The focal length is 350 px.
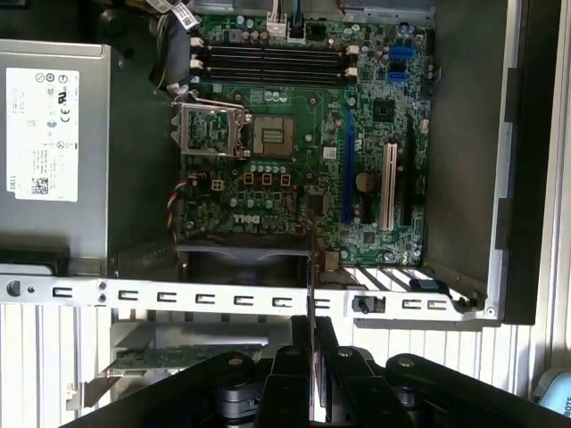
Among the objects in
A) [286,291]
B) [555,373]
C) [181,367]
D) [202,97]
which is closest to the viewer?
[286,291]

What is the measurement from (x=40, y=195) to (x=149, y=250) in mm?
91

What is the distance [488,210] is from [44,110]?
0.917 feet

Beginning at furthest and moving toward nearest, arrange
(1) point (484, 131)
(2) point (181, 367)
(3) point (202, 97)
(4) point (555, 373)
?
(4) point (555, 373)
(3) point (202, 97)
(2) point (181, 367)
(1) point (484, 131)

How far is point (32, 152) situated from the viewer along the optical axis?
211mm

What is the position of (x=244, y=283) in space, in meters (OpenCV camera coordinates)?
(-0.024, 0.039, 0.209)

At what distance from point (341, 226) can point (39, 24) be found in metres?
0.314

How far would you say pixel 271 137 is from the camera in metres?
0.352

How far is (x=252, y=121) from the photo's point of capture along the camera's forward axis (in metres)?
0.350

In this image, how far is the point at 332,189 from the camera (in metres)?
0.358

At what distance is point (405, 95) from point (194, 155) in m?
0.219

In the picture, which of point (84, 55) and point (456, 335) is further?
point (456, 335)

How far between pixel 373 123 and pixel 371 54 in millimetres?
68

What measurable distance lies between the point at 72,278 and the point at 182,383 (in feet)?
0.462

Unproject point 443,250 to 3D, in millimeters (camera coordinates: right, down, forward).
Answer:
(145, 30, 323)

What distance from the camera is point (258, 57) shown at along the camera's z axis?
0.343 m

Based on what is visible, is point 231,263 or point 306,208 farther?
point 306,208

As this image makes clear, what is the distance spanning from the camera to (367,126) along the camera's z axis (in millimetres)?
354

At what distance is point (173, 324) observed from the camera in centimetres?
37.4

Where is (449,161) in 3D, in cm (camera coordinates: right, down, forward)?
(14.8, -5.1, 31.8)

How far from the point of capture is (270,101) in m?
0.351

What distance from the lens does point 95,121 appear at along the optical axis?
0.212 metres

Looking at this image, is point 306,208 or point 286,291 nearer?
point 286,291
